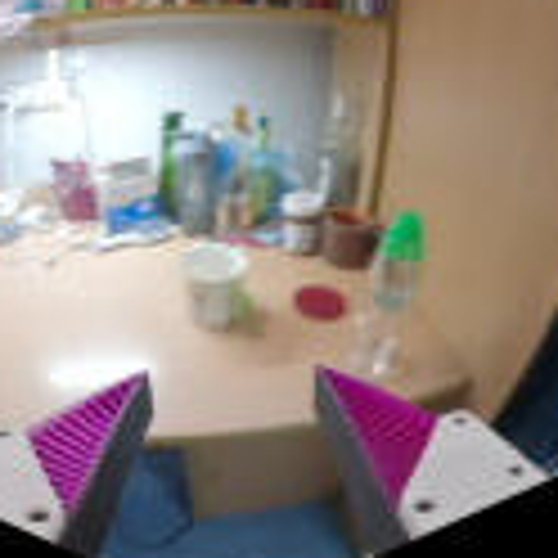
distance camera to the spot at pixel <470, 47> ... 43.5 cm.
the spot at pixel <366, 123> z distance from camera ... 72.7 cm.
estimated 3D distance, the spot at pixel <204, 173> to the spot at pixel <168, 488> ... 93.9 cm.
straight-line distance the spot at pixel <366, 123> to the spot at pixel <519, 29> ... 41.2 cm.
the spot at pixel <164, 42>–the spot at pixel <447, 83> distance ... 68.2 cm.
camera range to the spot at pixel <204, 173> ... 74.0 cm.
